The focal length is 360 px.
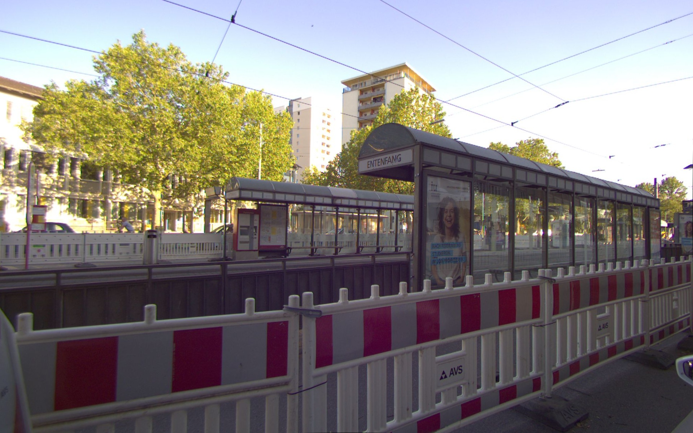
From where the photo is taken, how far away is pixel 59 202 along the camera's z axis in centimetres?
3313

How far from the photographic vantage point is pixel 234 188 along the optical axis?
1267 cm

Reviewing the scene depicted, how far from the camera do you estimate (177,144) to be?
2792 cm

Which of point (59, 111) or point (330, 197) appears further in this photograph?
point (59, 111)

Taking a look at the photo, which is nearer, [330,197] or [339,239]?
[330,197]

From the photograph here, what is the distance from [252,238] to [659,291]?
39.8 ft

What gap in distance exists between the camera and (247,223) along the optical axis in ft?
45.1

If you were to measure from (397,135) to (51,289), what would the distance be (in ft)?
26.2

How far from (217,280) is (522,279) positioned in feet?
26.3

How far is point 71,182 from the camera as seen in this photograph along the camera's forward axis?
111 feet

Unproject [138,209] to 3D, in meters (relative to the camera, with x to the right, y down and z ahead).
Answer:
(-23.62, -1.01, 39.74)

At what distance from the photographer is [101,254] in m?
11.7

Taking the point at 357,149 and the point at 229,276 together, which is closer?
the point at 357,149

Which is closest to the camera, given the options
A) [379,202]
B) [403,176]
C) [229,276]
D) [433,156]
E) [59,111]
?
[433,156]

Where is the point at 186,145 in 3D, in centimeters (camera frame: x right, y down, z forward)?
(-1286, -558, 2798)

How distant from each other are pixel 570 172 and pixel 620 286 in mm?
6409

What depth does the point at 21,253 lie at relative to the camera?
34.4ft

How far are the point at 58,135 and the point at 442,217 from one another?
3275 centimetres

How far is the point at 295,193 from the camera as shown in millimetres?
13868

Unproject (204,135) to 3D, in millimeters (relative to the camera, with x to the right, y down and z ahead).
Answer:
(-14205, -7838, 34806)

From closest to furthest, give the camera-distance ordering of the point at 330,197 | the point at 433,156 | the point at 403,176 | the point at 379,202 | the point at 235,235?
the point at 433,156 → the point at 403,176 → the point at 235,235 → the point at 330,197 → the point at 379,202

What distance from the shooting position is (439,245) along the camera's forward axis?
5.93 metres

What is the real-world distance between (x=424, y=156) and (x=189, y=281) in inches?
262
